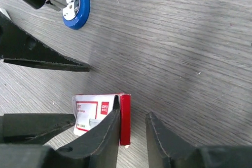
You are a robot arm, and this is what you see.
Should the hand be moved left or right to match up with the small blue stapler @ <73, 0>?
left
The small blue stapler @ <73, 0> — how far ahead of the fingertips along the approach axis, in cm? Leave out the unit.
11.7
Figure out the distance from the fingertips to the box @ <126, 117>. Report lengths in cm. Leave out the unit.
1.6
